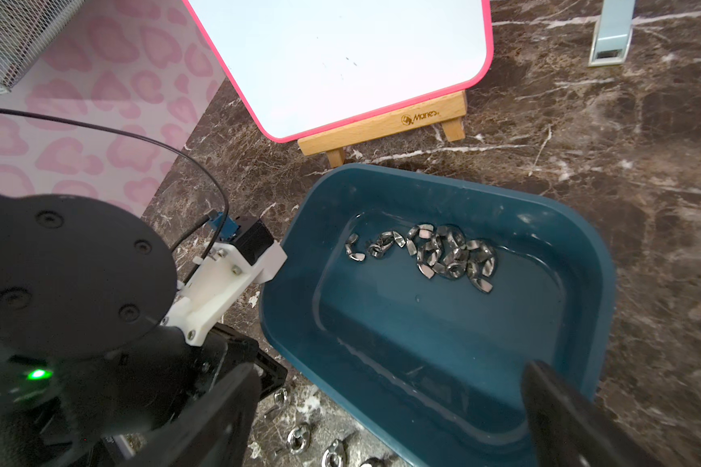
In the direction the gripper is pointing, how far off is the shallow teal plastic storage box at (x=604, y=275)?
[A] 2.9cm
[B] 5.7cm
B
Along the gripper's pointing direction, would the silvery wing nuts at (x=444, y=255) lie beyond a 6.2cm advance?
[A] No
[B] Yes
B
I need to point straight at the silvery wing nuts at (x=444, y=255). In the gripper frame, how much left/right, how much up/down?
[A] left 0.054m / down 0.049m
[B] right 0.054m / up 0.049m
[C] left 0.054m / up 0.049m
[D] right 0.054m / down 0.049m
D
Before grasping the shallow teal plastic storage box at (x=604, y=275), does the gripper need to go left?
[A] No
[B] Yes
A
